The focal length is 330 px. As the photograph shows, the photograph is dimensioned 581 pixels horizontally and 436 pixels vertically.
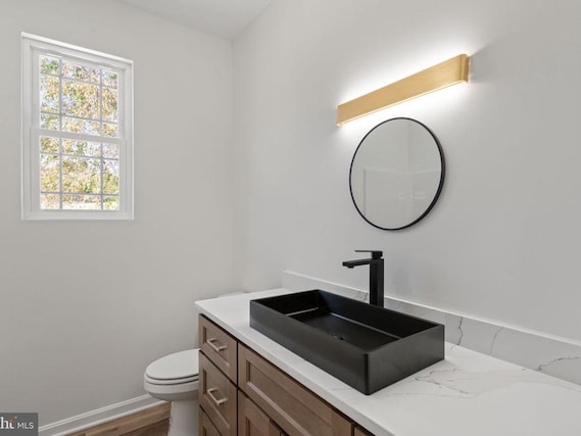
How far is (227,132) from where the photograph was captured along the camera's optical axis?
2817 mm

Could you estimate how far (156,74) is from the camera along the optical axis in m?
2.49

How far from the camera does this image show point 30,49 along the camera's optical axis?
2.12 m

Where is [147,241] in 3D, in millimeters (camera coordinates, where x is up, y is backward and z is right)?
(-173, -2459, -1053)

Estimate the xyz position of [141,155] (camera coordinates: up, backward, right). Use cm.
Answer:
(45, -243, -108)

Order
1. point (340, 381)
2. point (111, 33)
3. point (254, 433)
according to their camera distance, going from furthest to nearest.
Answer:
point (111, 33) → point (254, 433) → point (340, 381)

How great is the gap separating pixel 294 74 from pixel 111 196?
5.11 ft

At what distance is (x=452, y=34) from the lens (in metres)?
1.24

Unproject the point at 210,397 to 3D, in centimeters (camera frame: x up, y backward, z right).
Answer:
(-89, -165, -39)

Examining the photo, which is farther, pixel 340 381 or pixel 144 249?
pixel 144 249

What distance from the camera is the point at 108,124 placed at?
2.41 meters

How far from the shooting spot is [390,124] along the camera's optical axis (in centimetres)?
147

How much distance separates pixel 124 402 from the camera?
2.36 metres

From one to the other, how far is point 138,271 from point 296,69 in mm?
1769

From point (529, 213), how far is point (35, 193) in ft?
8.55

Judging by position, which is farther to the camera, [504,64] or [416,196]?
[416,196]

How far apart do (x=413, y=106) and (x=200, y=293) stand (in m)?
2.10

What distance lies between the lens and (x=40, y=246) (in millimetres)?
2080

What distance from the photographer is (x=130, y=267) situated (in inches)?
94.1

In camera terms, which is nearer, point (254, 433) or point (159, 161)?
point (254, 433)

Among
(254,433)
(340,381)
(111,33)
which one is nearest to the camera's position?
(340,381)

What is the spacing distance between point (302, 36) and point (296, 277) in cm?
145

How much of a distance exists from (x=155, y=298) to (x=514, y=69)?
2.49 metres
